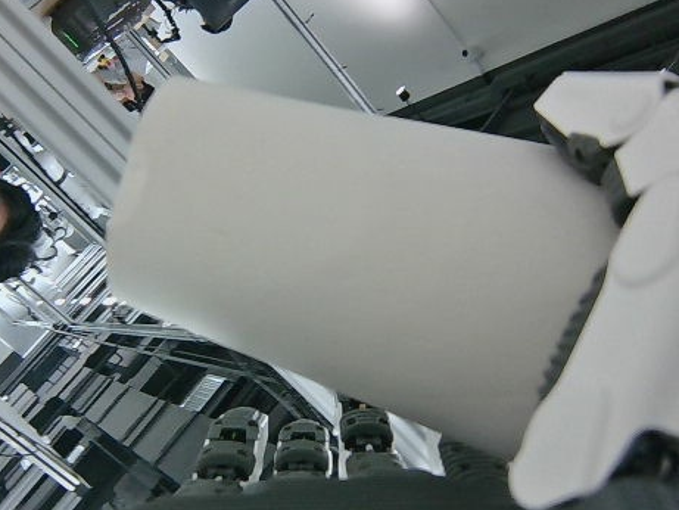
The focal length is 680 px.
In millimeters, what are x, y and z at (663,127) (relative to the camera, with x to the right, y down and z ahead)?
(49, -19, 107)

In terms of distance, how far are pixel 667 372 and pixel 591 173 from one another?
1.88 inches

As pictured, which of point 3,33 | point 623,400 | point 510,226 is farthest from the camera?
point 3,33

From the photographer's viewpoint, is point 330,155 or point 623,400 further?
point 330,155

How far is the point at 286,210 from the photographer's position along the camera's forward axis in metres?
0.13

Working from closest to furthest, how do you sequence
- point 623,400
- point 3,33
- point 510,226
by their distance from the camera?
1. point 623,400
2. point 510,226
3. point 3,33

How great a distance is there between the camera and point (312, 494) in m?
0.10

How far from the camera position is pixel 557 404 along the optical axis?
0.09 meters

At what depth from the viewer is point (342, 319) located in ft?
0.43

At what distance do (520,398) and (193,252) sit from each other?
0.227ft

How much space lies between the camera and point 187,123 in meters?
0.14

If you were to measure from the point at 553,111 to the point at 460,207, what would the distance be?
24 mm

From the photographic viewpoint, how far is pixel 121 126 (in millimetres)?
525

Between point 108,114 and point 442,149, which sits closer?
point 442,149

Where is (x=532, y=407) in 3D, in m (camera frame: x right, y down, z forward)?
(0.035, 0.028, 0.126)

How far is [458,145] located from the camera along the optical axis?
0.436 feet

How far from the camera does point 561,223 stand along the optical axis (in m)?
0.12

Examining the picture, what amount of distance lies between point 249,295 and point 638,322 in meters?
0.07

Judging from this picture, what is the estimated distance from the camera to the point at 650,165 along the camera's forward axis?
0.10m

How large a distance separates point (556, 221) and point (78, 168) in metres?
0.45

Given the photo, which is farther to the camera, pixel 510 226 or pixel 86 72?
pixel 86 72

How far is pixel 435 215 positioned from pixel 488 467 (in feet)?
0.18

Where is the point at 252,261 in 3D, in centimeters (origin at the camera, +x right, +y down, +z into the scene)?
(-1.7, 0.1, 13.3)
